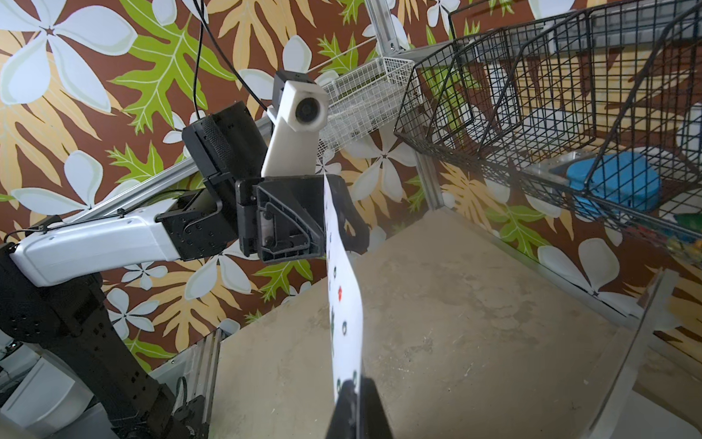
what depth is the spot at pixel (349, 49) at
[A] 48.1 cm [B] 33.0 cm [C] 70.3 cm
[C]
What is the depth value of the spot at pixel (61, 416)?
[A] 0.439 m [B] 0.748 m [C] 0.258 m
[B]
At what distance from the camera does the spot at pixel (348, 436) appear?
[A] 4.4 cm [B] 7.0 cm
[B]
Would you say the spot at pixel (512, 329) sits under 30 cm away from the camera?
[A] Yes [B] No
[B]
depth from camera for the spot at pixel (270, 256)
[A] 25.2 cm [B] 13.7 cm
[A]
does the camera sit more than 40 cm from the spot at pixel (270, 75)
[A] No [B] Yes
[B]
